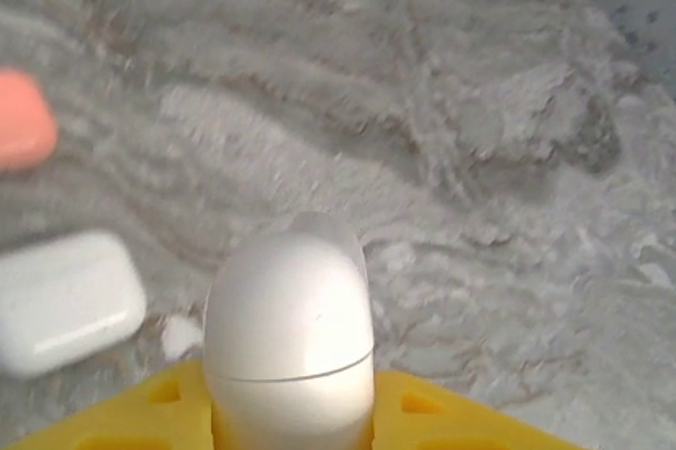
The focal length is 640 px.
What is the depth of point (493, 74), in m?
0.493
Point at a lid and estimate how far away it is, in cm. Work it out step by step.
Position in the image: (287, 306)
Edges: (207, 306), (369, 306)
Size in pixels = 369 - 207 = 162 px
Real size: about 2.0 cm
Distance from the camera = focal length * real size / size in pixels = 640 * 2.0 / 162 = 7.9 cm
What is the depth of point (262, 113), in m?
0.352
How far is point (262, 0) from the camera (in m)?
0.404
